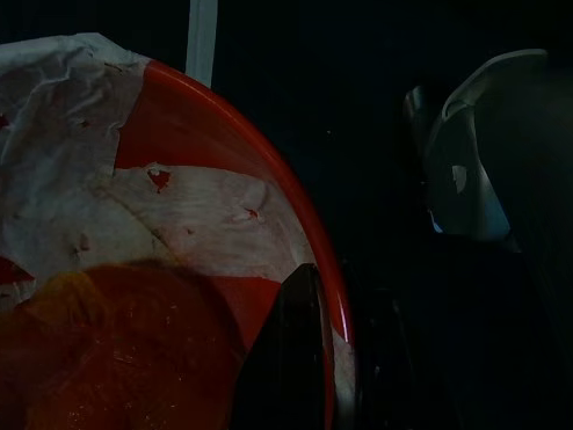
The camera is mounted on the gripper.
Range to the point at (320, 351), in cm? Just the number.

7.6

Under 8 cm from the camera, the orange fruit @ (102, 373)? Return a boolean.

False

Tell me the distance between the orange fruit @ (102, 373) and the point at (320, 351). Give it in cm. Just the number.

8.6

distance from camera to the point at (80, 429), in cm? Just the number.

13.0

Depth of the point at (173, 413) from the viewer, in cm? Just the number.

13.6

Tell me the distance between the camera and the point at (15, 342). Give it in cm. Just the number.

14.7

